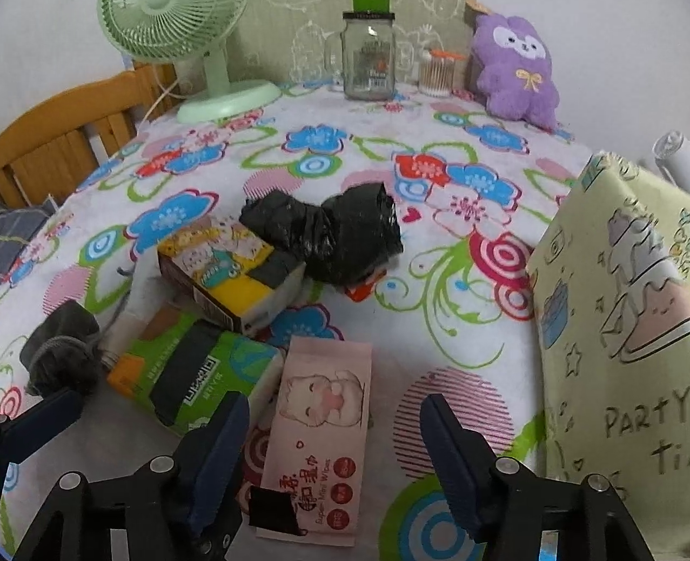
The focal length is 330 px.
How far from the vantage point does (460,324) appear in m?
0.171

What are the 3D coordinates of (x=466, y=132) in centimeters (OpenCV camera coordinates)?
(14.7, -18.2, 35.7)

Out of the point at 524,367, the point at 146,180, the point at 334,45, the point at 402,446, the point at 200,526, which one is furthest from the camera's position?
the point at 334,45

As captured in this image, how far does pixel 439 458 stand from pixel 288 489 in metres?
0.062

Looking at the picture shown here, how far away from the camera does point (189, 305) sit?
17.0 cm

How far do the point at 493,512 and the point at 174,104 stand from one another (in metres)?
0.734

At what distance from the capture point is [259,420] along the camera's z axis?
135 mm

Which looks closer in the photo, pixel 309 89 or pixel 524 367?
pixel 524 367

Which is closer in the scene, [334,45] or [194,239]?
[194,239]

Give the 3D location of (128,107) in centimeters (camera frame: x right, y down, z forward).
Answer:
(-46.1, -39.3, 54.2)

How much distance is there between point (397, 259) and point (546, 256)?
0.090 meters

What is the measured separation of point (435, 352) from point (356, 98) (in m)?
0.405

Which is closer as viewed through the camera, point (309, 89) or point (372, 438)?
point (372, 438)

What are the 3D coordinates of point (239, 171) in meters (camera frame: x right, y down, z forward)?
(-0.098, -0.105, 0.292)

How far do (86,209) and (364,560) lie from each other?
1.308 feet

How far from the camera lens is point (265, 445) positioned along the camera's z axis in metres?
0.129

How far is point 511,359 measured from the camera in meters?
0.155

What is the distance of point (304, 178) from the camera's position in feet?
0.902

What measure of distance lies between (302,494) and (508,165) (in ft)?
1.107

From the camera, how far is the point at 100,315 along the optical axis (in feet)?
0.593

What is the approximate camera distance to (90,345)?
0.145 meters

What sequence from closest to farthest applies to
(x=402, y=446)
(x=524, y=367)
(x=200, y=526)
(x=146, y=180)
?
(x=200, y=526) → (x=402, y=446) → (x=524, y=367) → (x=146, y=180)

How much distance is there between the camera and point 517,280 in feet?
0.630
